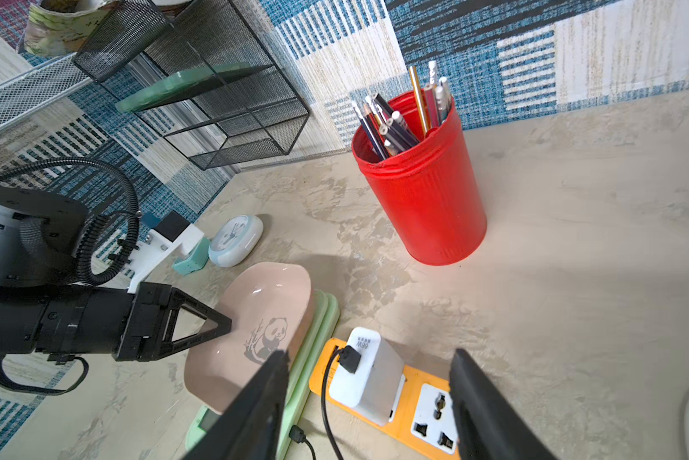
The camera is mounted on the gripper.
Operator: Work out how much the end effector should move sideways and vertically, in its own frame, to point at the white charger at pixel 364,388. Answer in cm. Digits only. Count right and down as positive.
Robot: [-0.5, 11.2]
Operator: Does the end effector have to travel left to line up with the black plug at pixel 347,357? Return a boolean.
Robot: True
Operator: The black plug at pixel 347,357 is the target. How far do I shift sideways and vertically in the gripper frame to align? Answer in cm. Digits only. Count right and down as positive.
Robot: [-1.8, 9.6]
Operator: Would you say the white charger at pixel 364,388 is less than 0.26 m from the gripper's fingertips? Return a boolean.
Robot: True
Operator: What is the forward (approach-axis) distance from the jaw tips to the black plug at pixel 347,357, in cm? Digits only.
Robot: 7.8
